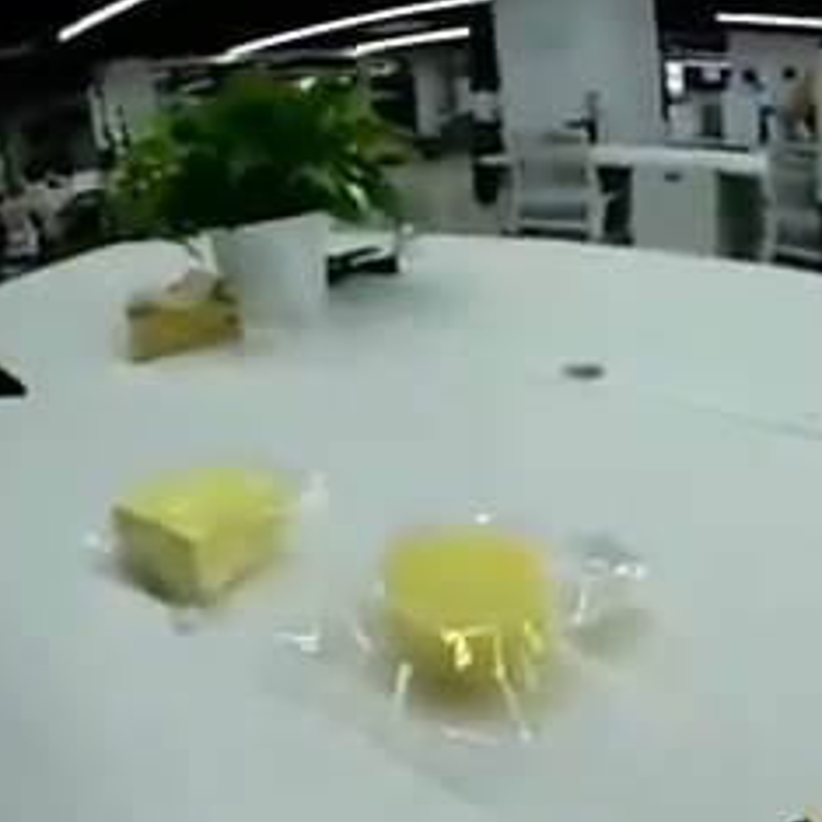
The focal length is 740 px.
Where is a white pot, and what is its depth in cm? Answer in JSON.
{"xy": [274, 260], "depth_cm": 84.6}
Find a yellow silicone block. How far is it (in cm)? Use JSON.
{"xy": [197, 533], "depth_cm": 38.9}
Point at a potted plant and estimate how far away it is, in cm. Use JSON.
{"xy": [267, 159], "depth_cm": 77.3}
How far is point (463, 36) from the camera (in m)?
4.612
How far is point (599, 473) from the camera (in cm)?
47.1
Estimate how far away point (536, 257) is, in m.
1.081
